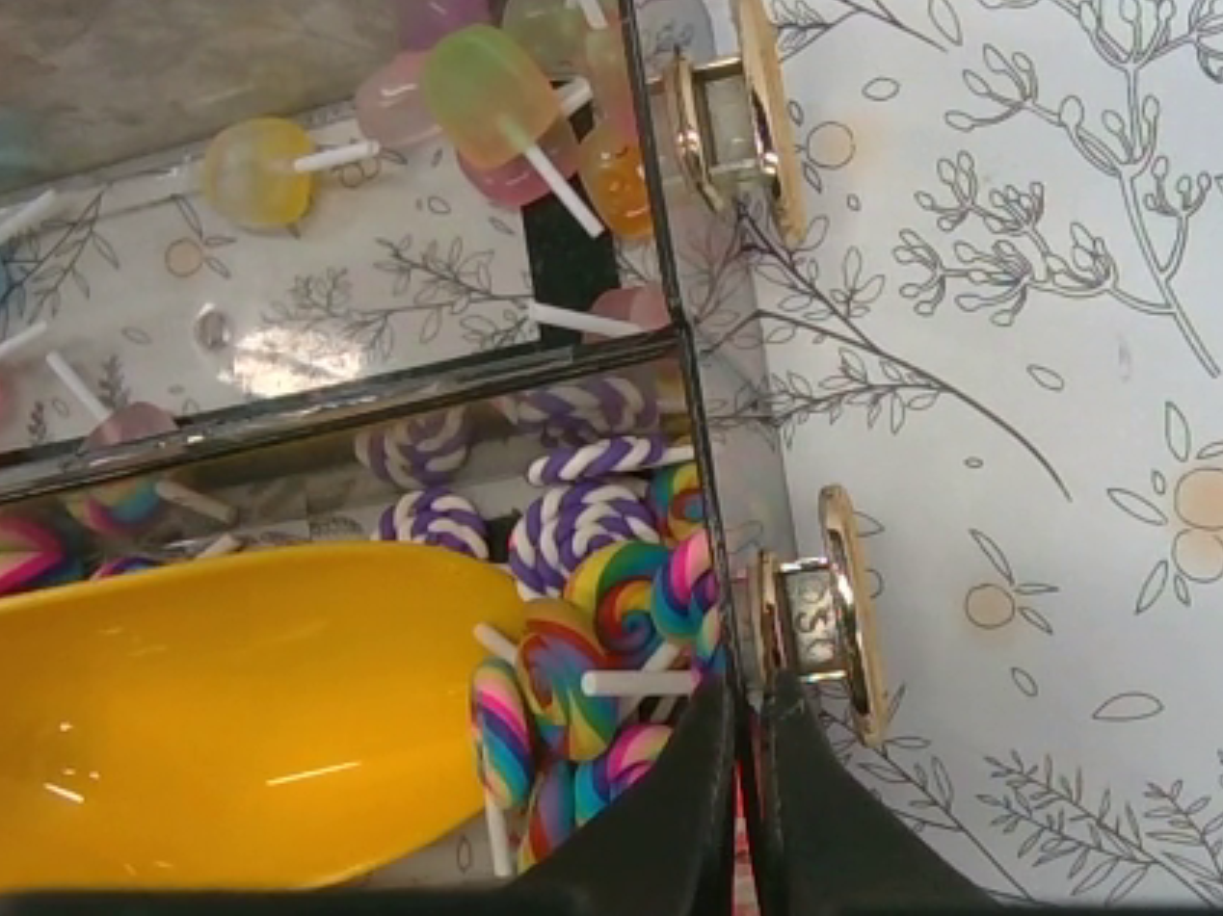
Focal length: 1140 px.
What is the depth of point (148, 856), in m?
0.186
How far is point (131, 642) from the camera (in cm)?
18.0
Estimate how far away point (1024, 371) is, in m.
0.202
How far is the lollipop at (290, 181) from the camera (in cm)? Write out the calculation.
Real size ≈ 2.1 cm
Edges: (290, 122), (290, 223)
Size in pixels = 223 - 122 = 101 px
Depth = focal length × real size / size in pixels = 1140 × 2.1 / 101 = 23.7 cm
